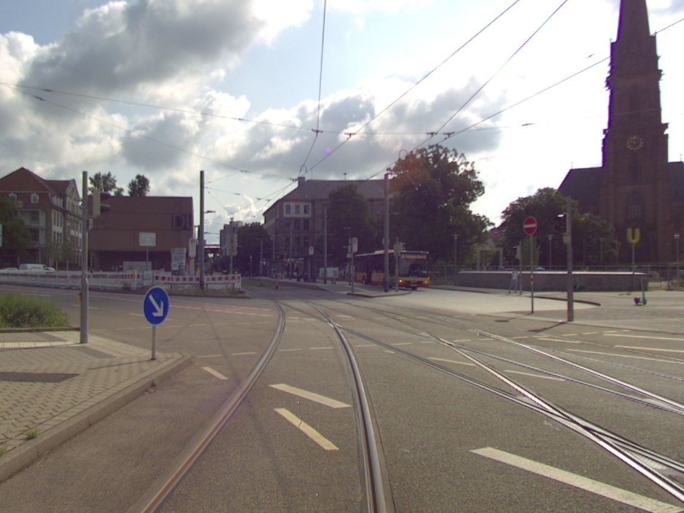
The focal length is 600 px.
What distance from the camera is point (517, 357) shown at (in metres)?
11.2

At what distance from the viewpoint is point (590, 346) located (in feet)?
43.5

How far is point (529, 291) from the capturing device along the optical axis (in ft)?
145

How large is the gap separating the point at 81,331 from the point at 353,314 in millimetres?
10377

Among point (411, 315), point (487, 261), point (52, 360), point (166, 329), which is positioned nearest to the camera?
point (52, 360)

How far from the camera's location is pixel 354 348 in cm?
1156

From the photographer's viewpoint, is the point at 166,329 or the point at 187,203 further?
the point at 187,203

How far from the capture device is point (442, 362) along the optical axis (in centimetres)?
1009

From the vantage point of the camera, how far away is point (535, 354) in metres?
11.5

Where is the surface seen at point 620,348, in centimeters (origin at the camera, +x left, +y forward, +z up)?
(-543, 1300, -177)

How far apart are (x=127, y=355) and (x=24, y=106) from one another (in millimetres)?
6757

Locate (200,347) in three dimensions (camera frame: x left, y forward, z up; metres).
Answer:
(2.81, 11.62, -1.75)

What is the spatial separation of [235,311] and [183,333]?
25.3 feet

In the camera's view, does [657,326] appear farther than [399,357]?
Yes

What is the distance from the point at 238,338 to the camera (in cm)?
1335

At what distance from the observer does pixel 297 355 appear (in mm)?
10673

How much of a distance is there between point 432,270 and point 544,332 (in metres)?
29.2

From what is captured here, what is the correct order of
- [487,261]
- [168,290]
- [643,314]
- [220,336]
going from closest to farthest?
[220,336] → [643,314] → [168,290] → [487,261]

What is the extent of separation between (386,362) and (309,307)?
1583cm

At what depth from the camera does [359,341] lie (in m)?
12.9

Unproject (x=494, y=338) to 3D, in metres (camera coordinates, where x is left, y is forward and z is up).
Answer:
(-3.35, 14.29, -1.81)

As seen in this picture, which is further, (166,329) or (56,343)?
(166,329)

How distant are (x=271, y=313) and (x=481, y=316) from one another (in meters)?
7.20
